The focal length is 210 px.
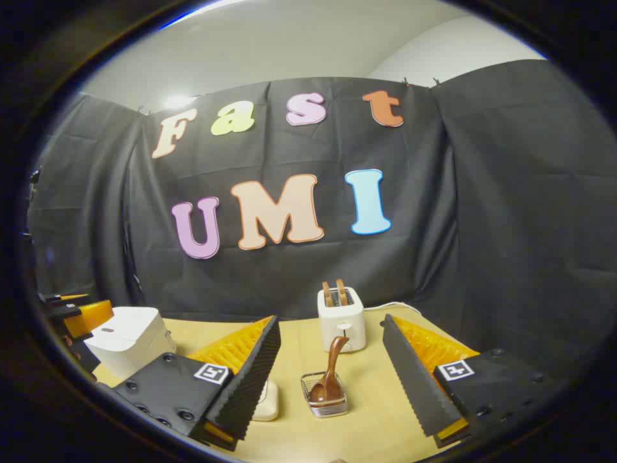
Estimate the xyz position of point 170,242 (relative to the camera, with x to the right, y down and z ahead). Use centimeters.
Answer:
(-70.3, 5.4, 87.5)

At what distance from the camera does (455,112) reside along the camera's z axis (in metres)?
0.69

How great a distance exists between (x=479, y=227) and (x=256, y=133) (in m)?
1.12

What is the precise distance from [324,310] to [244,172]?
0.71 m

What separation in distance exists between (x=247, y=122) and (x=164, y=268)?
0.92m

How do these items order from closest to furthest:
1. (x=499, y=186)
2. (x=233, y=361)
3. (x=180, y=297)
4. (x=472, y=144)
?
(x=233, y=361)
(x=499, y=186)
(x=472, y=144)
(x=180, y=297)

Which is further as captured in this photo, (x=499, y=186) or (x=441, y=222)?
(x=441, y=222)

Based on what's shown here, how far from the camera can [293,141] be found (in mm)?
872

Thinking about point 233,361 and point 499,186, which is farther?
point 499,186

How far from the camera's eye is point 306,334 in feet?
2.13

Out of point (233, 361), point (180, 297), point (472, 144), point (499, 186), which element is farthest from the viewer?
point (180, 297)

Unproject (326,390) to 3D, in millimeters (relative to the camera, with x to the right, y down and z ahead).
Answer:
(21, 326, 267)

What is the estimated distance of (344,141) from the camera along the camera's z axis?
0.88 m

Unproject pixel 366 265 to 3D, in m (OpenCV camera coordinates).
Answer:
(0.238, 0.163, 0.829)

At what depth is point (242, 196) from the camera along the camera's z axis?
33.55 inches

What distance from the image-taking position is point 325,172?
869mm

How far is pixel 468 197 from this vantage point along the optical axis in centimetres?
71.3

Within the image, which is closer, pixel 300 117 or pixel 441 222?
pixel 441 222

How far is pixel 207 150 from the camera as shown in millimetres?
850

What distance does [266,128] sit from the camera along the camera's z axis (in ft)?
2.84

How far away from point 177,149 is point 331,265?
104.0cm

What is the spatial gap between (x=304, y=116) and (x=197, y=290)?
3.575 ft

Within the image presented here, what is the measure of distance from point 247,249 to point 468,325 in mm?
1118
